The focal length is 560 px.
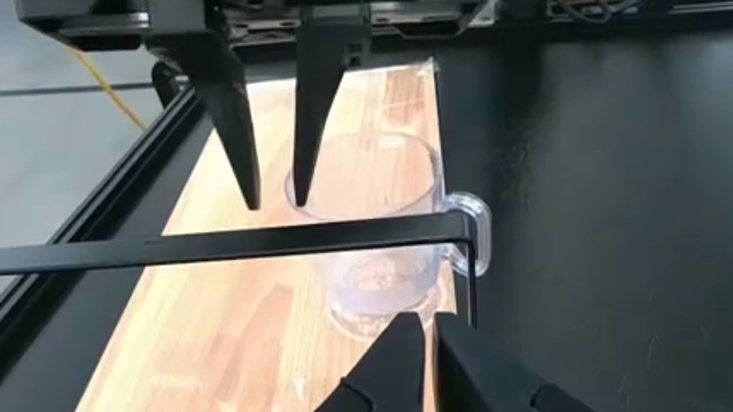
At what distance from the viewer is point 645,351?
291 mm

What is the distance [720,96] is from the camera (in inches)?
19.39

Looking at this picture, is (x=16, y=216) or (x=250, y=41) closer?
(x=250, y=41)

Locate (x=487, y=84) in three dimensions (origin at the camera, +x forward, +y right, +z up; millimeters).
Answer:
(573, 124, 123)

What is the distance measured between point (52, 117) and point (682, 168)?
114.00 inches

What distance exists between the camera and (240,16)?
224 millimetres

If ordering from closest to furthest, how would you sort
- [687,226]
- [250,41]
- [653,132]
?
1. [687,226]
2. [653,132]
3. [250,41]

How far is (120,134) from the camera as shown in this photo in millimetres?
2452

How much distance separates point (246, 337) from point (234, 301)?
0.031 m

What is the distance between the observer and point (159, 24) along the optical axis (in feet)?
0.699

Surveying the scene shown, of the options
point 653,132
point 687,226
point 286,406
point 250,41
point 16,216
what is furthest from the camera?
point 16,216

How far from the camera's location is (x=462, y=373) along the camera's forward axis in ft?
0.250

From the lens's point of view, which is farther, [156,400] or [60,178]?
[60,178]

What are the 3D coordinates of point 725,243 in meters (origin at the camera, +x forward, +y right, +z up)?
(0.350, 0.233, -0.024)

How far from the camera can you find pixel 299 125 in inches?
9.26

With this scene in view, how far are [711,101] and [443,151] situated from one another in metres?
0.242

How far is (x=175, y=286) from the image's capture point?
0.341 metres

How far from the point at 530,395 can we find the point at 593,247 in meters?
0.327

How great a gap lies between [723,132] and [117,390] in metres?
0.481

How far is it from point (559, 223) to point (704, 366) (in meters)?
0.140

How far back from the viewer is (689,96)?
0.500 m

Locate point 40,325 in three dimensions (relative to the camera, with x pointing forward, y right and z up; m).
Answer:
(0.400, -0.238, -0.087)

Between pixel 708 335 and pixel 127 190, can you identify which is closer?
pixel 708 335
